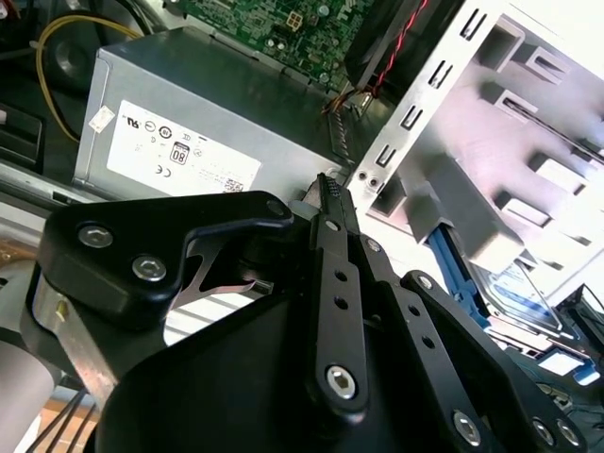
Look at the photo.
From the viewpoint of this shot, is the spot at column 306, row 19 under 18 inches away? Write 1 for yes and 0 for no. 1
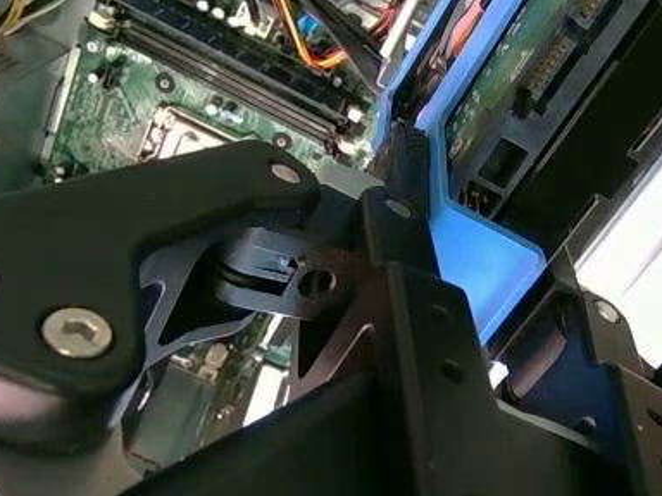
From the viewpoint of this shot, is the spot at column 171, row 302 under 9 inches away? Write 1 for yes and 0 for no. 1
